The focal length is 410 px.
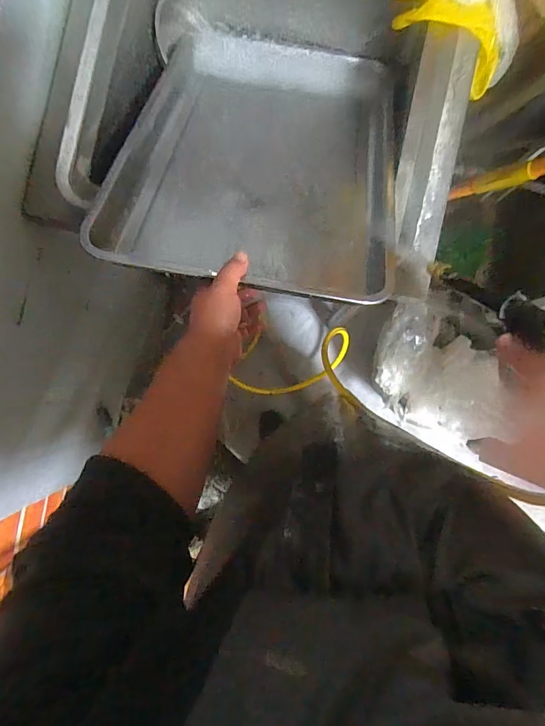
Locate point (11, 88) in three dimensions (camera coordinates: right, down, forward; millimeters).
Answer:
(-329, -346, 519)

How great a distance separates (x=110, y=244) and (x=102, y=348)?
42.0cm

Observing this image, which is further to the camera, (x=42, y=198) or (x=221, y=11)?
(x=221, y=11)

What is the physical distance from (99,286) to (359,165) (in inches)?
21.85

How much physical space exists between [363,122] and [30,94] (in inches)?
20.68

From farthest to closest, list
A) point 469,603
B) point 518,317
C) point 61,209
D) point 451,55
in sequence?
point 61,209 > point 451,55 > point 518,317 > point 469,603

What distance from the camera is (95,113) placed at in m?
0.621

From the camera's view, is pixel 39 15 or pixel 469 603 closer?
pixel 469 603

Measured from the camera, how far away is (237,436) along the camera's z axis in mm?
1373

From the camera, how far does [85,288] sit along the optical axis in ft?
2.662

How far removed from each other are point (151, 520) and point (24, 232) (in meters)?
0.516

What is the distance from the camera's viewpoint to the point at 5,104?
0.516 m

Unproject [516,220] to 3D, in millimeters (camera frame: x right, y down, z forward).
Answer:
(518, -302, 875)

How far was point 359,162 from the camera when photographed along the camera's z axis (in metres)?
0.691

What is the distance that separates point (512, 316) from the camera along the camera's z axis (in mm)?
371

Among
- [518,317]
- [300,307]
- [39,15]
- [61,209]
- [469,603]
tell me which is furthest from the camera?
[300,307]

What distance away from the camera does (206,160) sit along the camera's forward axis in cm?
66.2

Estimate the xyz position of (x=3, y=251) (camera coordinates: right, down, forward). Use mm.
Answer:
(-377, -156, 577)

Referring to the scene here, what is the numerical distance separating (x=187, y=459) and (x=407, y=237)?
449 millimetres

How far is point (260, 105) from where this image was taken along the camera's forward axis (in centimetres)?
74.6

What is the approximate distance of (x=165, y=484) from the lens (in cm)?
34.5

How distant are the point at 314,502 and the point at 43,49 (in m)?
0.674

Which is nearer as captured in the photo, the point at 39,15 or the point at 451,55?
the point at 39,15
